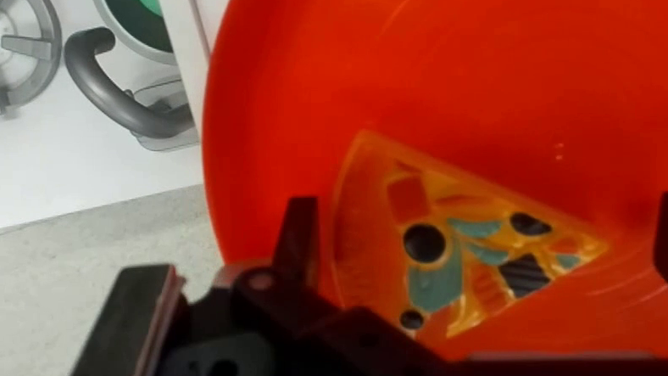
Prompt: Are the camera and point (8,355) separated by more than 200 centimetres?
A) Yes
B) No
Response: B

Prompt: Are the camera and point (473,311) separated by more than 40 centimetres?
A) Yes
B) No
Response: B

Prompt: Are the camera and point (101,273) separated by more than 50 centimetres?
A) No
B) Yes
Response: B

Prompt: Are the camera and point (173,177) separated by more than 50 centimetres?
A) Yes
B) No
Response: A

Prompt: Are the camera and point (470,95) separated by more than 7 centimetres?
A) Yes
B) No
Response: A

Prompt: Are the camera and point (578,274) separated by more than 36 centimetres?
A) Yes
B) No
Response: B

